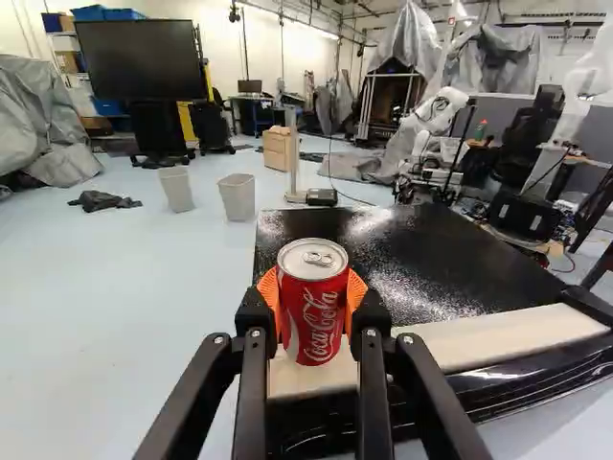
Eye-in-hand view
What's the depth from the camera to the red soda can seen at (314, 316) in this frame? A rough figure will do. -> 0.18m
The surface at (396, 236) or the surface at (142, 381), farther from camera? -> the surface at (142, 381)
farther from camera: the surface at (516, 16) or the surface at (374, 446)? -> the surface at (516, 16)
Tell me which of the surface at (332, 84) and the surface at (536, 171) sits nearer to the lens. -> the surface at (536, 171)
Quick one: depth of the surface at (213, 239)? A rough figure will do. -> 1.88m
